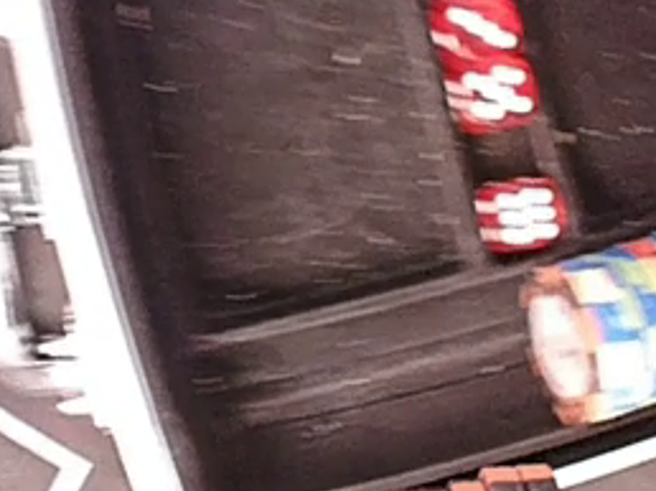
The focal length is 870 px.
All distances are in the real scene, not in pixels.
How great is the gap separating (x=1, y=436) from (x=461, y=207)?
0.141 metres

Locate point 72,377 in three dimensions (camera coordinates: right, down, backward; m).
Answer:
(-0.062, 0.033, -0.203)

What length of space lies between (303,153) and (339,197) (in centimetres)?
1.4

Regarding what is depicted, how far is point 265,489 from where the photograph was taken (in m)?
0.212

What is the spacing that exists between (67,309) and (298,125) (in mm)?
78

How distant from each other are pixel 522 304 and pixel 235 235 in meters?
0.075

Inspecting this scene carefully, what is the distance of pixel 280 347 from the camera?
222 millimetres

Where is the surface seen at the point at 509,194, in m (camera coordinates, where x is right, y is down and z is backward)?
(0.044, -0.012, -0.205)

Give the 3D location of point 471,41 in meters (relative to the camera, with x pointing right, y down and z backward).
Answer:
(0.034, -0.048, -0.200)

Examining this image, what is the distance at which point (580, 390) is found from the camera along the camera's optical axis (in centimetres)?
19.5

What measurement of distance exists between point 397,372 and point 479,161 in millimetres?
58

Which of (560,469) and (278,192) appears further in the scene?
(278,192)

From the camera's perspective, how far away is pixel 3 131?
21.8cm

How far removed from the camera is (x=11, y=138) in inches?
8.61

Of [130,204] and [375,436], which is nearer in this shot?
[130,204]

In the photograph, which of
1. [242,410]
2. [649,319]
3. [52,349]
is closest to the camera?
[649,319]

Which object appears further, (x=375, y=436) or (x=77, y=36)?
(x=375, y=436)

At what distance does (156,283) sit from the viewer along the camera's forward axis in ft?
0.659

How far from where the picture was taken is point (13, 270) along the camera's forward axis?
221 mm

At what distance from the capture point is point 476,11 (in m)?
0.200

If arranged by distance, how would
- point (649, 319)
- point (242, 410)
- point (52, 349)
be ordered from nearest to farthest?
point (649, 319)
point (52, 349)
point (242, 410)

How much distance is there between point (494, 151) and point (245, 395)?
0.294 feet

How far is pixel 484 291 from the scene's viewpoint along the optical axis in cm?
22.0
